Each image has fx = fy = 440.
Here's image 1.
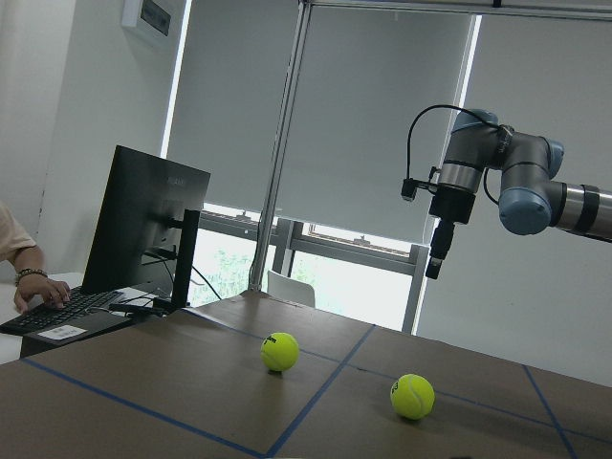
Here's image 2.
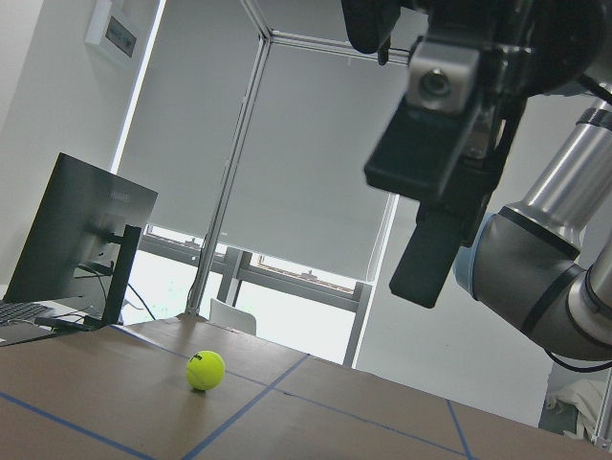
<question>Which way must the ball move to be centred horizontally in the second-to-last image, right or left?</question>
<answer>left</answer>
